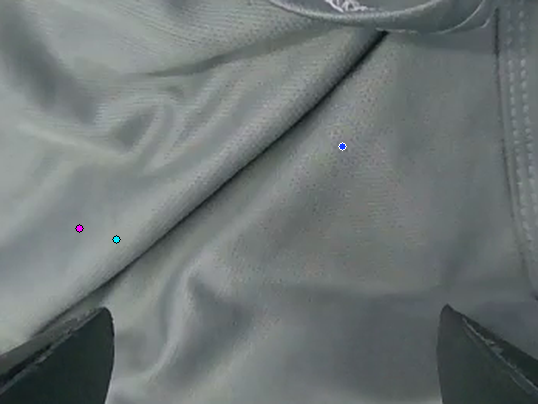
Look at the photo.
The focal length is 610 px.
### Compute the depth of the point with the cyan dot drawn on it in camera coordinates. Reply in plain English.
Depth: 0.221 meters.

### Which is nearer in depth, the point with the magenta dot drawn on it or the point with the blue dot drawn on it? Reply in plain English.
The point with the blue dot drawn on it is closest.

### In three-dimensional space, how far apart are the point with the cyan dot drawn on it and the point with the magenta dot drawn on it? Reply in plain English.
0.016 meters or so.

